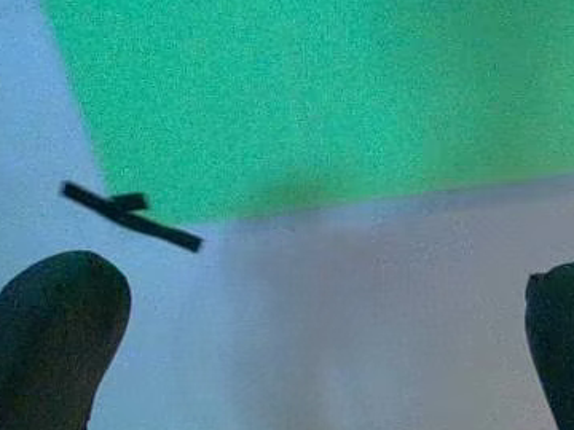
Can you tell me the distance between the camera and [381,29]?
0.42 meters

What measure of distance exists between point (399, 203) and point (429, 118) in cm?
7.0

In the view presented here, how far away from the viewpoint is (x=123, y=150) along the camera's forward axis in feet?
1.53

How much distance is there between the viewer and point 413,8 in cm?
41.6

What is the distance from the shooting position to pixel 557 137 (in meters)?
0.47

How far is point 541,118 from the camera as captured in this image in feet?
1.50

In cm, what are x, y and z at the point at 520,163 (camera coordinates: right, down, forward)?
(16.9, -3.7, 47.7)

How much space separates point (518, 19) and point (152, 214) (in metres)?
0.29

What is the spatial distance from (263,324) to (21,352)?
1.641 ft

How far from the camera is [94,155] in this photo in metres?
0.47

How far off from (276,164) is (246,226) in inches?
2.36

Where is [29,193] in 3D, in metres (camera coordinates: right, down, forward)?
(-0.195, -0.016, 0.488)

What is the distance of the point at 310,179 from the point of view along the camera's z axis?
480 mm

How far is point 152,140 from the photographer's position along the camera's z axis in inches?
18.22

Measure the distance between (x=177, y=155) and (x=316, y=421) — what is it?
328 millimetres

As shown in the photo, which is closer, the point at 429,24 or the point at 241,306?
the point at 429,24

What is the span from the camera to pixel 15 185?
1.592 ft

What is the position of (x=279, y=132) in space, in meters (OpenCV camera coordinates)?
(-0.005, -0.057, 0.459)

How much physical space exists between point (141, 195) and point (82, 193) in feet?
0.15
